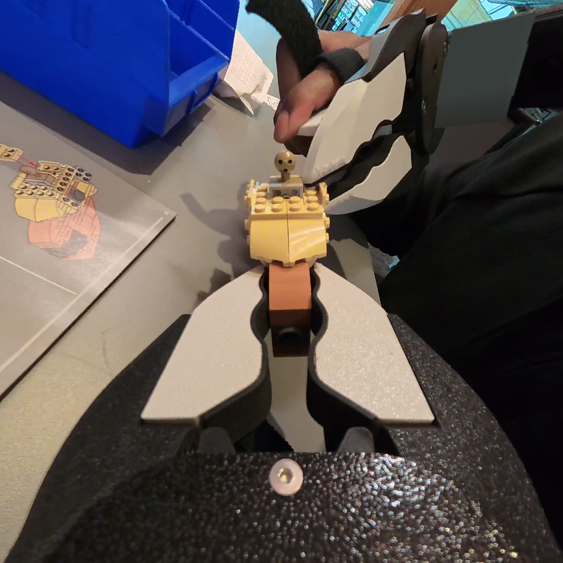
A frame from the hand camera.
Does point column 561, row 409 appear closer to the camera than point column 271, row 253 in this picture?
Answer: No
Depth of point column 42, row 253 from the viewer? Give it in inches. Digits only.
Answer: 5.6
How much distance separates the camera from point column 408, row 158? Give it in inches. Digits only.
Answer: 7.2
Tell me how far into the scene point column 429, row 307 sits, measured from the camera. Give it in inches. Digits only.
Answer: 10.9
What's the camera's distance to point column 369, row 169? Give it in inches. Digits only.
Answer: 6.1
